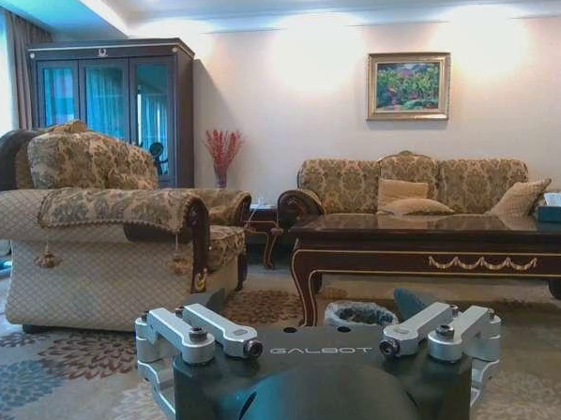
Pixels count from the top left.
front-most of the surface at <183, 204>, the surface at <308, 207>: surface at <183, 204>
the surface at <379, 67> distance from lens (meters): 3.70
the surface at <356, 252> z-depth (meters): 1.67
spatial distance the surface at <284, 301> to the surface at <14, 127> (meters): 3.20
the surface at <14, 127> vs the surface at <150, 238> closest: surface at <150, 238>
distance camera to the surface at <284, 301> (meters): 2.26
d(the surface at <150, 238>, the surface at <356, 252>) (meters): 0.88
